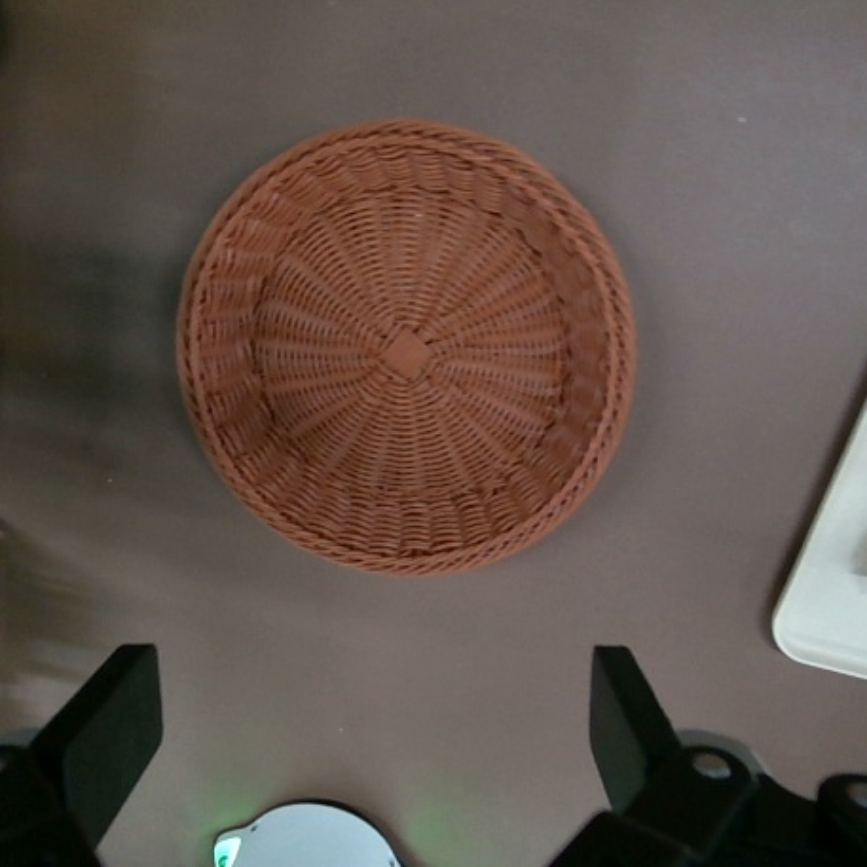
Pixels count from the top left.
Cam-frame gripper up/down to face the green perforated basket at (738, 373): no green perforated basket visible
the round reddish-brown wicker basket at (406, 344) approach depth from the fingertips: 35.6 cm
